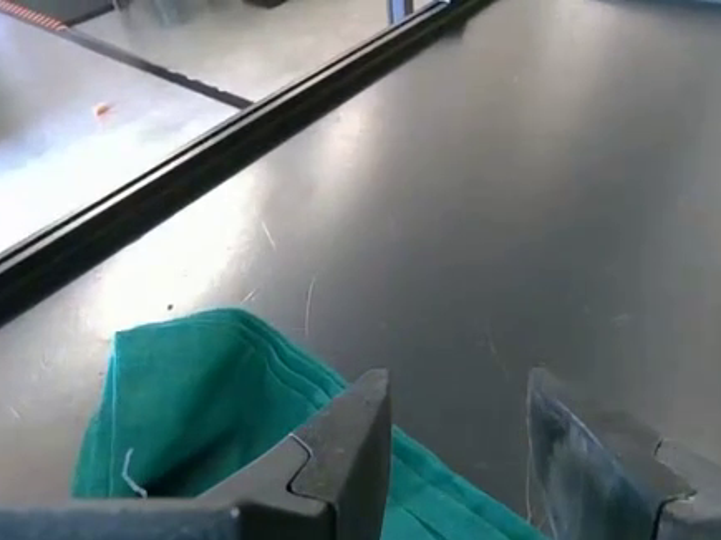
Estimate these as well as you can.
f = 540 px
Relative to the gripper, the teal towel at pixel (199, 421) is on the left.
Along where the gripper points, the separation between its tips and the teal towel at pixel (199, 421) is nine centimetres.
